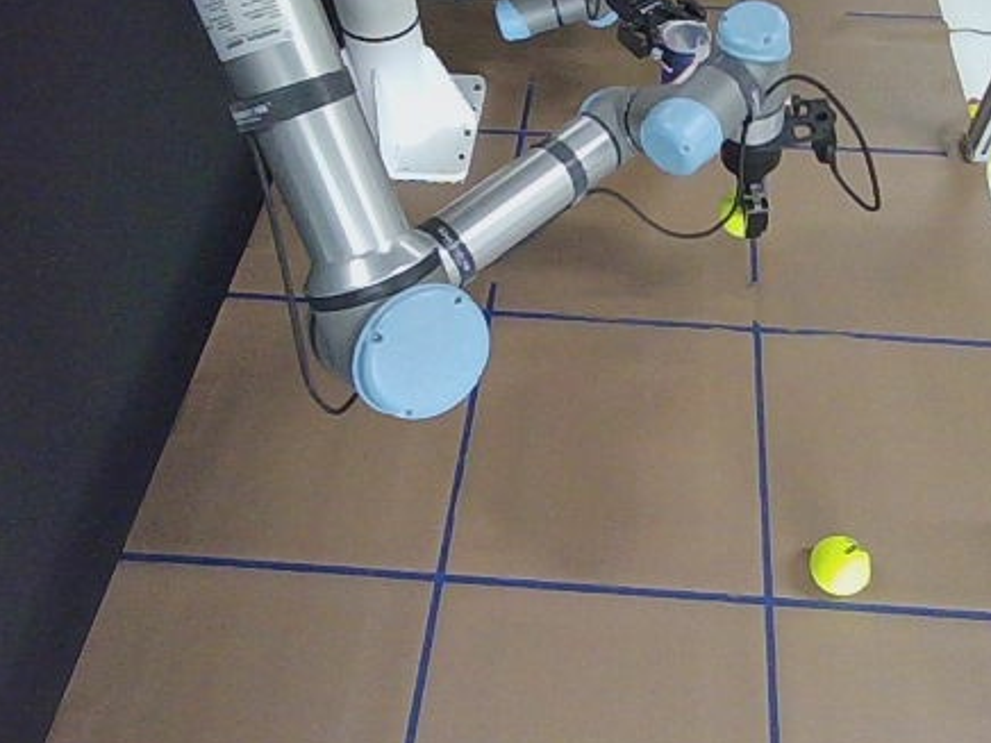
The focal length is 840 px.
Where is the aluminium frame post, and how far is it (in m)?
(989, 121), 1.363 m
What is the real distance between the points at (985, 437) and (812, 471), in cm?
24.5
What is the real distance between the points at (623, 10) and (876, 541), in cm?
88.4
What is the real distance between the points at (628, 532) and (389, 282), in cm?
52.9
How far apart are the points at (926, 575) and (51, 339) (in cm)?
109.4
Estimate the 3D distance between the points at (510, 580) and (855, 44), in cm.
122.3
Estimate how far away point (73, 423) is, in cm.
106.7
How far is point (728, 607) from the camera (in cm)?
100.2
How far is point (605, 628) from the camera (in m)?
0.990
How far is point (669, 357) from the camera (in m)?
1.211
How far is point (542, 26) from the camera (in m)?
1.486
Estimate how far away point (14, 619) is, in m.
0.993
